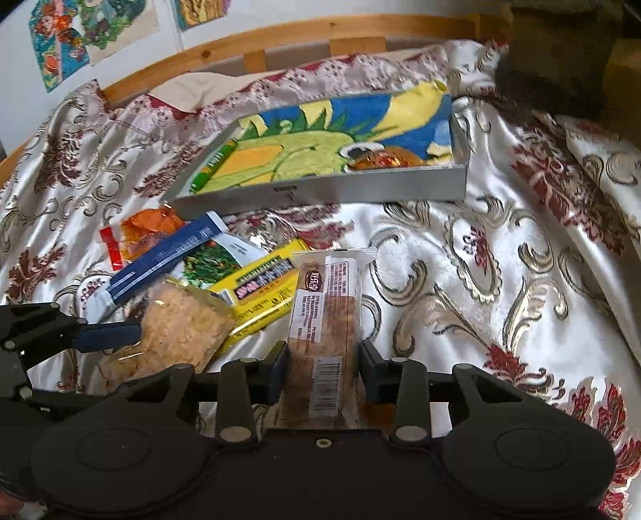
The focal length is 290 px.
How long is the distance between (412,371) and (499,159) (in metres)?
0.299

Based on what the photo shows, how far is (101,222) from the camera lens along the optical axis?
14.54 inches

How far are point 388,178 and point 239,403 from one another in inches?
8.96

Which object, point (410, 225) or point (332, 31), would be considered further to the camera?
point (332, 31)

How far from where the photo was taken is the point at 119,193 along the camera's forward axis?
418 mm

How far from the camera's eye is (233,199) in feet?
0.982

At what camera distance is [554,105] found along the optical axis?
0.738 feet

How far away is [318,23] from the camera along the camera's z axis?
18.24 inches

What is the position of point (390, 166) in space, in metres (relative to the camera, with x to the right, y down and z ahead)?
(0.062, -0.104, 0.266)

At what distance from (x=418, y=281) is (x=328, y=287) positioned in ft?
0.267

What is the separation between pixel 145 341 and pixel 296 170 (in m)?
0.259

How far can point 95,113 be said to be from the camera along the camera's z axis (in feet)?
1.577

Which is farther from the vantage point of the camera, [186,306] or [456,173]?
[456,173]

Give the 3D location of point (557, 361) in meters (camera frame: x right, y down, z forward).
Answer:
(0.164, 0.060, 0.157)

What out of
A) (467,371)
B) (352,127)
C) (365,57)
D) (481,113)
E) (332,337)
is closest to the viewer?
(467,371)

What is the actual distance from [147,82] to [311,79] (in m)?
0.440

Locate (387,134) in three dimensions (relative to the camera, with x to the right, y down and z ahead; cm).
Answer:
(8.4, -18.9, 36.2)

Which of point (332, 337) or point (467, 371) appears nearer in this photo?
point (467, 371)

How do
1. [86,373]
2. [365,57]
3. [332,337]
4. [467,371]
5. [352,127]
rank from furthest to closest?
[365,57]
[352,127]
[86,373]
[332,337]
[467,371]

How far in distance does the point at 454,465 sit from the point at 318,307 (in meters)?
0.117

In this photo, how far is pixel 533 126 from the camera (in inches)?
10.27

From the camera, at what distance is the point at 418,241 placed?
0.232 metres

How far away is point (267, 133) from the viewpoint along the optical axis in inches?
18.13
